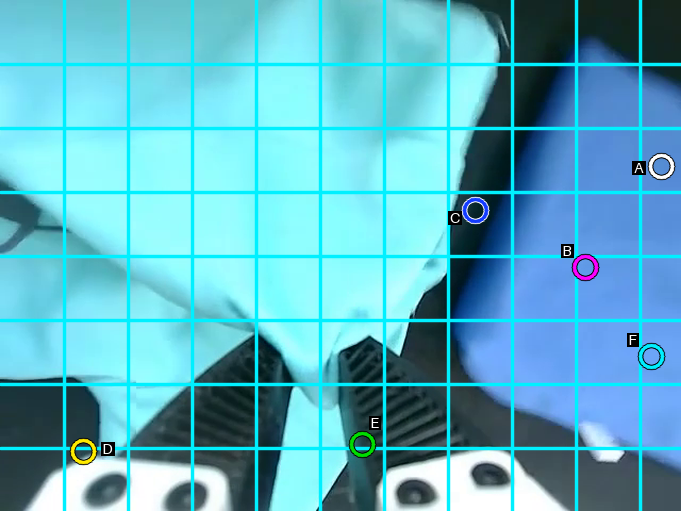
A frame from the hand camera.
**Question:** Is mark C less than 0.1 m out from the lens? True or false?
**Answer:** False

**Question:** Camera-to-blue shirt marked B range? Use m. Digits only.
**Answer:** 0.208

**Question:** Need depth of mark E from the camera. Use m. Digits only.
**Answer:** 0.088

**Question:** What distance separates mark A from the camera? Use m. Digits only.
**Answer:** 0.206

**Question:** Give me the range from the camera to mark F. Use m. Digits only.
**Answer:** 0.218

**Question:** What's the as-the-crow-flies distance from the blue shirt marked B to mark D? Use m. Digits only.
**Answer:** 0.261

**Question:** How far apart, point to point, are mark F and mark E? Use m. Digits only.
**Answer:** 0.190

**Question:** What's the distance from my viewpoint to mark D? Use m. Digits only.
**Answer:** 0.251

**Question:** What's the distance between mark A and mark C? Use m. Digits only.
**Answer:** 0.078

